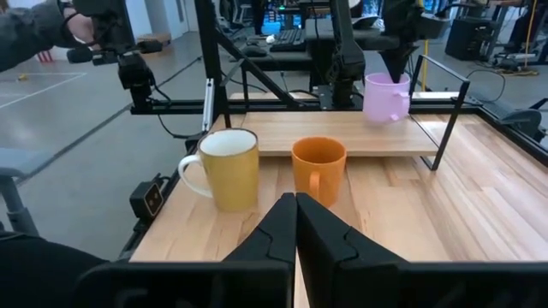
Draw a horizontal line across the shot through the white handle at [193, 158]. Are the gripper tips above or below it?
below
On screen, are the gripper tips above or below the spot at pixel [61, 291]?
above
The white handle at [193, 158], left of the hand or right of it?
left
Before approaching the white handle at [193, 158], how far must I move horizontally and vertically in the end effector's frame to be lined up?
left: 13.3 centimetres / down: 10.0 centimetres
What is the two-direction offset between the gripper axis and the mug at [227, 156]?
left: 7.6 centimetres / down: 8.8 centimetres
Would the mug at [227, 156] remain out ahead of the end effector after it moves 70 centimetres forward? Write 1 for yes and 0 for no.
0
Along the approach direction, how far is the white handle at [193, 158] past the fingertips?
~30.8 centimetres
